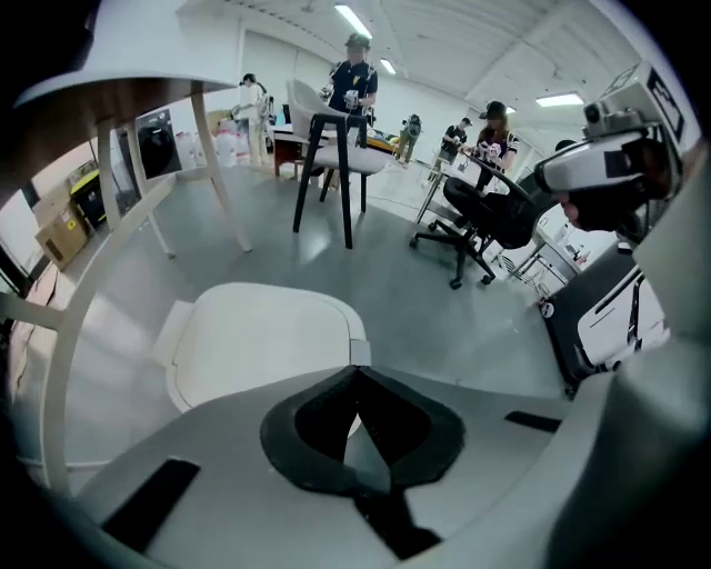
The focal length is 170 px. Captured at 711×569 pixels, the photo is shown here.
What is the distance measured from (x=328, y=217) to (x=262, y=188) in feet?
2.723

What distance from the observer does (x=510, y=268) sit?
150.6cm

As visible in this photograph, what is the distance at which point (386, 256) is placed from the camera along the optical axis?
104.7 centimetres

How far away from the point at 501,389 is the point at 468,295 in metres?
0.609

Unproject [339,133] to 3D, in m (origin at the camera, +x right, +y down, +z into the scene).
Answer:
(-0.080, -0.606, 0.526)

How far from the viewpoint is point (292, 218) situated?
43.27 inches

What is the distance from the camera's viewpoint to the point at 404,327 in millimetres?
769

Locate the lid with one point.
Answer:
[261,346]

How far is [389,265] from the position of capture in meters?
1.002

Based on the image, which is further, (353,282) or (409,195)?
(409,195)

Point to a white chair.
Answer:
(334, 150)

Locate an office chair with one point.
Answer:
[478,228]

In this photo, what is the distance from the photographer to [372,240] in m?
1.114

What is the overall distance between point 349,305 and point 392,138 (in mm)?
7250

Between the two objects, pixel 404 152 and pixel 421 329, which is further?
pixel 404 152

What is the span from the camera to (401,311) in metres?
0.819

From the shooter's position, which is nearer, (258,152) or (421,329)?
(421,329)

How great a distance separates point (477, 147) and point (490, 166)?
222 millimetres

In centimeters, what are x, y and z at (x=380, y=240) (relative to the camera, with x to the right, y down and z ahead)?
(14.6, -31.7, 113.1)

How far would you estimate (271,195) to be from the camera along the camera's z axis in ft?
4.195
